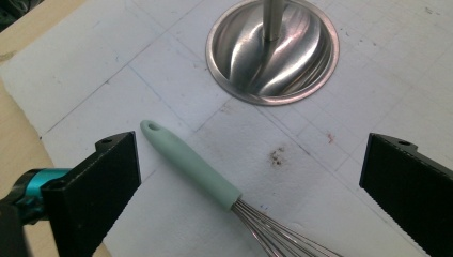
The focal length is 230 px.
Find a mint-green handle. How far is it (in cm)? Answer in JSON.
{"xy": [189, 163], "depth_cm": 21.9}
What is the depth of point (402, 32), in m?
0.252
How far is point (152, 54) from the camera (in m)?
0.279
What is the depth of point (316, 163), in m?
0.220
